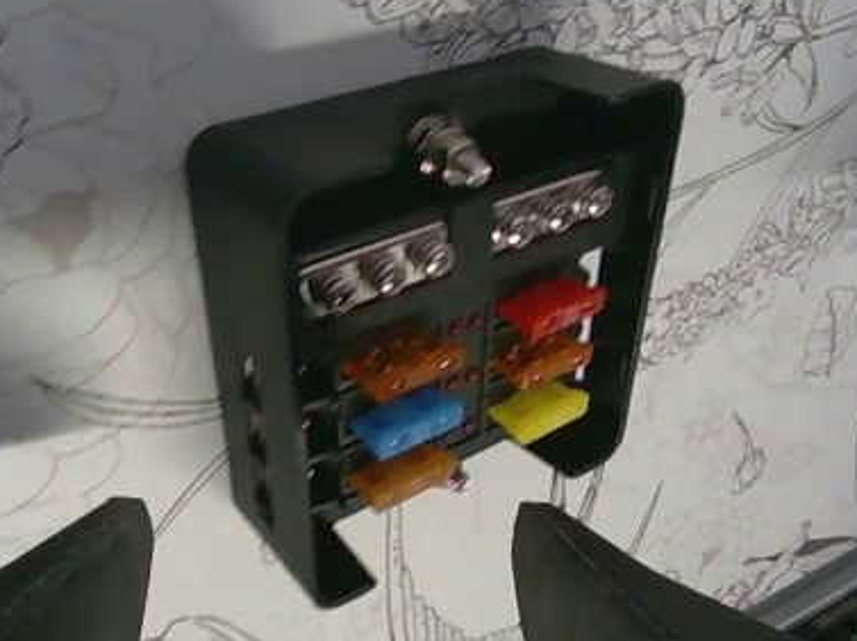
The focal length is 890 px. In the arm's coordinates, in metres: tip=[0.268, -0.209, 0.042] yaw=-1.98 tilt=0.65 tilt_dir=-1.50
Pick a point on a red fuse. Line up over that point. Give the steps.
Red fuse: at (553, 305)
Spot straight below the gripper: (254, 467)
Error right in the image ≈ 0.060 m
Error up in the image ≈ 0.020 m
Image right, in the arm's axes = (cos(yaw), sin(yaw)) = (cos(-1.98), sin(-1.98)) = (-0.398, -0.917)
Image up, in the arm's axes = (-sin(yaw), cos(yaw)) = (0.917, -0.398)
Move = error right × image right + error up × image up = 0.060 × (-0.398, -0.917) + 0.020 × (0.917, -0.398) = (-0.006, -0.063) m
Goal = tip + move = (0.268, -0.209) + (-0.006, -0.063) = (0.262, -0.272) m
Distance to move = √((-0.006)² + (-0.063)²) = 0.063 m
Lined up before moving (within 0.02 m)? 0.063 ≥ 0.02, so no
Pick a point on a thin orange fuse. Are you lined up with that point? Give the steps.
Thin orange fuse: at (533, 362)
Spot straight below the gripper: (254, 467)
Error right in the image ≈ 0.057 m
Error up in the image ≈ 0.009 m
Image right, in the arm's axes = (cos(yaw), sin(yaw)) = (cos(-1.98), sin(-1.98)) = (-0.398, -0.917)
Image up, in the arm's axes = (-sin(yaw), cos(yaw)) = (0.917, -0.398)
Move = error right × image right + error up × image up = 0.057 × (-0.398, -0.917) + 0.009 × (0.917, -0.398) = (-0.014, -0.056) m
Goal = tip + move = (0.268, -0.209) + (-0.014, -0.056) = (0.254, -0.265) m
Distance to move = √((-0.014)² + (-0.056)²) = 0.058 m
Lined up (within 0.02 m)? 0.058 ≥ 0.02, so no
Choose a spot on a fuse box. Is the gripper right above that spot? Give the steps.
Fuse box: at (426, 248)
Spot straight below the gripper: (254, 467)
Error right in the image ≈ 0.032 m
Error up in the image ≈ 0.037 m
Image right, in the arm's axes = (cos(yaw), sin(yaw)) = (cos(-1.98), sin(-1.98)) = (-0.398, -0.917)
Image up, in the arm's axes = (-sin(yaw), cos(yaw)) = (0.917, -0.398)
Move = error right × image right + error up × image up = 0.032 × (-0.398, -0.917) + 0.037 × (0.917, -0.398) = (0.021, -0.044) m
Goal = tip + move = (0.268, -0.209) + (0.021, -0.044) = (0.289, -0.253) m
Distance to move = √(0.021² + (-0.044)²) = 0.049 m
Lined up (within 0.02 m)? 0.049 ≥ 0.02, so no
